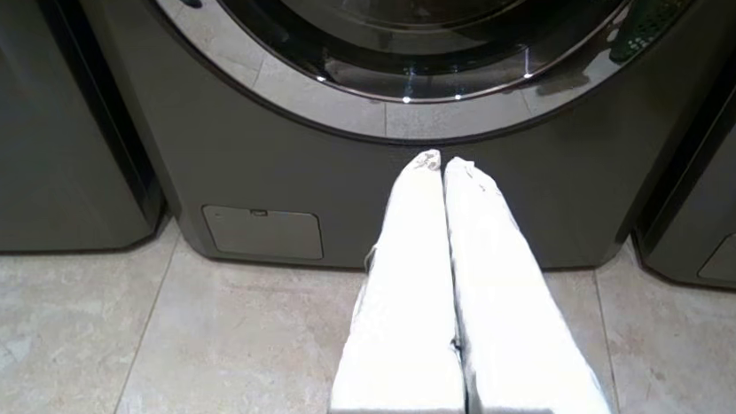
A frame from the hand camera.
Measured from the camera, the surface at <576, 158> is 27in away.
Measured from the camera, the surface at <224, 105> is 26in away.
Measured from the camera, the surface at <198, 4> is 22in away.
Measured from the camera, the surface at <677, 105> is 25in away.
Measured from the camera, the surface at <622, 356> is 32in away.
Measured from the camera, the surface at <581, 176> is 28in away.
